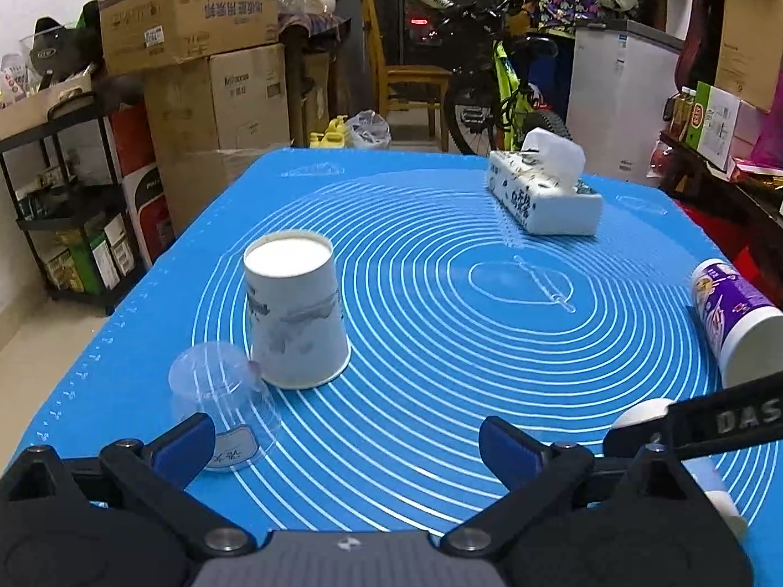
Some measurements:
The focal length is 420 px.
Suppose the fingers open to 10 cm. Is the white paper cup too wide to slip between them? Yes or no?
No
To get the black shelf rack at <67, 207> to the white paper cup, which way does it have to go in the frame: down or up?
Down
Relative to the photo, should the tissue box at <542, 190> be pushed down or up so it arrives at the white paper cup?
Down
